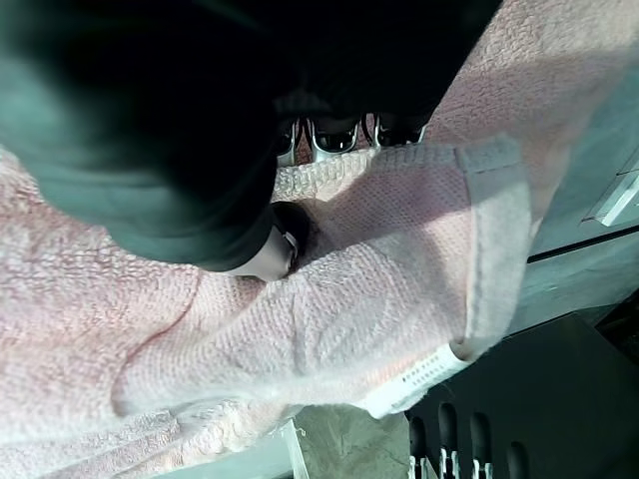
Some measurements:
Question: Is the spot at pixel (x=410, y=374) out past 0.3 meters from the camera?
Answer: No

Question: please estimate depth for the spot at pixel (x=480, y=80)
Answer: 0.138 meters

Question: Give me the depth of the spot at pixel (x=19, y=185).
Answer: 0.093 meters

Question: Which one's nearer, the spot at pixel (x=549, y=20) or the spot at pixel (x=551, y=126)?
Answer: The spot at pixel (x=549, y=20)

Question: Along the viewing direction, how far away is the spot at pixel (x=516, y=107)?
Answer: 0.157 meters

